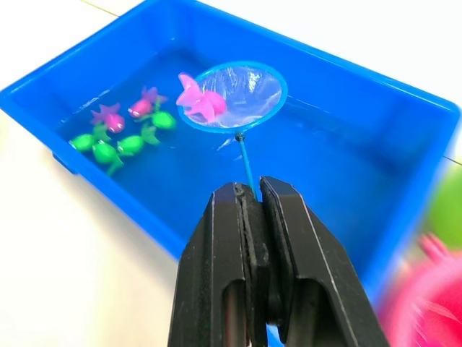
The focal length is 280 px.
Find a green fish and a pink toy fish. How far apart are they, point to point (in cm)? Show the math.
Green fish: at (128, 146), depth ≈ 25.4 cm
Pink toy fish: at (108, 115), depth ≈ 27.7 cm
Gap across the image ≈ 4.3 cm
Depth gap = 27.7 − 25.4 = 2.3 cm
Straight-line distance = √(gap across the image² + depth gap²) = √(4.3² + 2.3²) = 4.9 cm
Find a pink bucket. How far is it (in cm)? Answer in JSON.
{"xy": [409, 305], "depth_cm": 15.7}
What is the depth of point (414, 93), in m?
0.207
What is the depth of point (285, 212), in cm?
6.7
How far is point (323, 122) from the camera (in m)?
0.260
